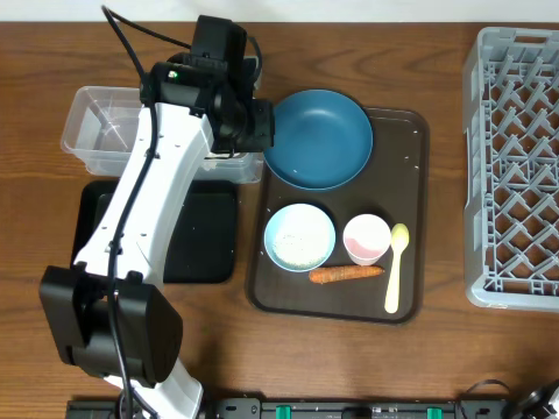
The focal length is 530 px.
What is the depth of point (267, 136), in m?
0.698
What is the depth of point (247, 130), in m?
0.682
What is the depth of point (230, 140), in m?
0.673
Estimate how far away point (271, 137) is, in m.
0.697
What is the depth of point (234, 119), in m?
0.634
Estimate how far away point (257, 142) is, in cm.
70.1
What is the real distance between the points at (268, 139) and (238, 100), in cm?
6.6
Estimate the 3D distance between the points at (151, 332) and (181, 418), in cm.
25.9
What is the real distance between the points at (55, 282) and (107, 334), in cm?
7.1
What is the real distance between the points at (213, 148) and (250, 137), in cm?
5.4
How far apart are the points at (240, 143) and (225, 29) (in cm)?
16.0
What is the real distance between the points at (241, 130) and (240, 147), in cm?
4.2
